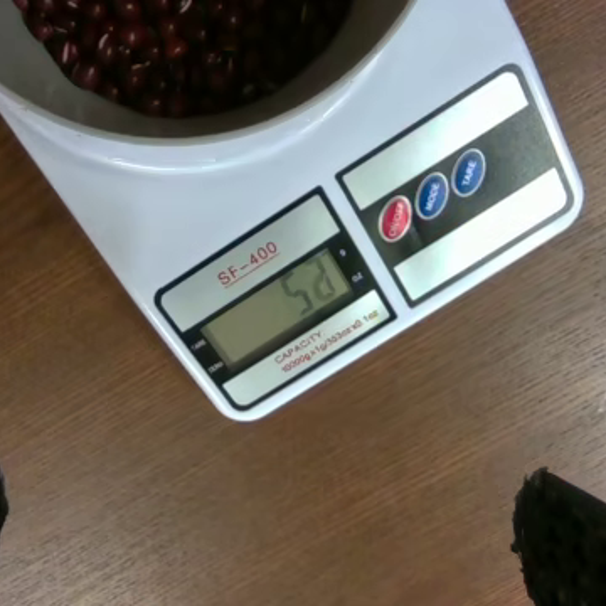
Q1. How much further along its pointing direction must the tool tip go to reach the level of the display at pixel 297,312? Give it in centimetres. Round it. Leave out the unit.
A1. 10

